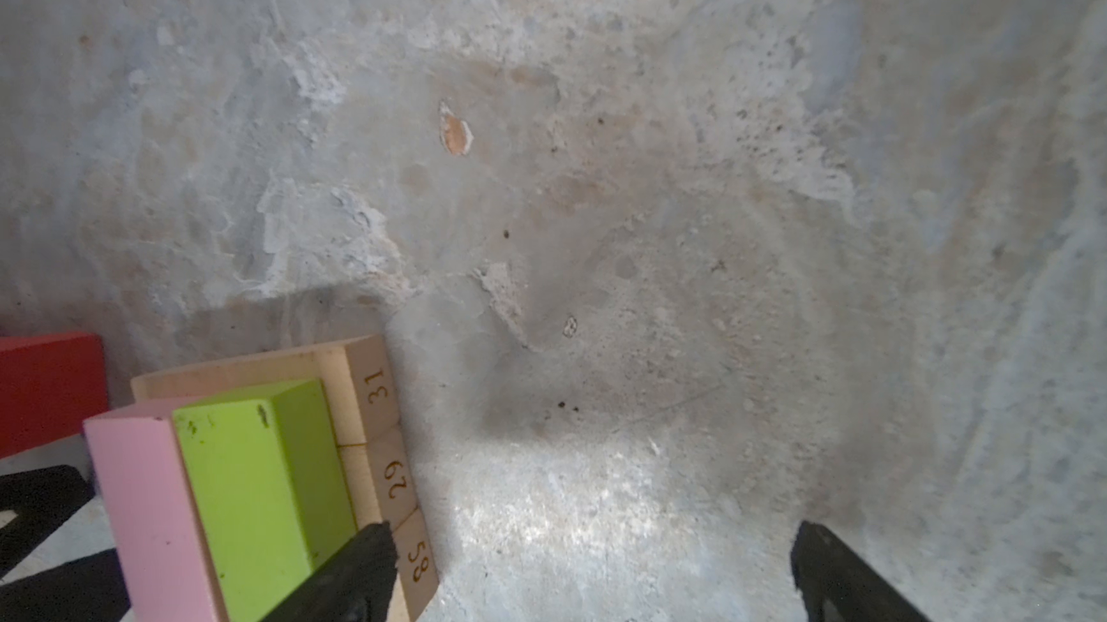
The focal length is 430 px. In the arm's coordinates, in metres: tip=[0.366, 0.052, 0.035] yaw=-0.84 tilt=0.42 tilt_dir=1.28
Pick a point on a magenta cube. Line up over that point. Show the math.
Magenta cube: at (129, 436)
Spot straight below the gripper: (604, 498)
Offset right in the picture ≈ -0.115 m
Offset up in the picture ≈ 0.018 m
Picture right, in the arm's axes = (cos(yaw), sin(yaw)) = (cos(-0.84), sin(-0.84)) = (0.667, -0.745)
Picture up, in the arm's axes = (-sin(yaw), cos(yaw)) = (0.745, 0.667)
Move = offset right × picture right + offset up × picture up = -0.115 × (0.667, -0.745) + 0.018 × (0.745, 0.667) = (-0.063, 0.098) m
Goal = tip + move = (0.366, 0.052) + (-0.063, 0.098) = (0.303, 0.150) m
Distance to move = √((-0.063)² + 0.098²) = 0.117 m
Lined up to begin with (within 0.02 m)? 0.117 ≥ 0.02, so no
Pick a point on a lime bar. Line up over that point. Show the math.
Lime bar: at (257, 441)
Spot straight below the gripper: (604, 498)
Offset right in the picture ≈ -0.075 m
Offset up in the picture ≈ 0.021 m
Picture right, in the arm's axes = (cos(yaw), sin(yaw)) = (cos(-0.84), sin(-0.84)) = (0.667, -0.745)
Picture up, in the arm's axes = (-sin(yaw), cos(yaw)) = (0.745, 0.667)
Move = offset right × picture right + offset up × picture up = -0.075 × (0.667, -0.745) + 0.021 × (0.745, 0.667) = (-0.034, 0.070) m
Goal = tip + move = (0.366, 0.052) + (-0.034, 0.070) = (0.332, 0.122) m
Distance to move = √((-0.034)² + 0.070²) = 0.078 m
Lined up to begin with (within 0.02 m)? 0.078 ≥ 0.02, so no
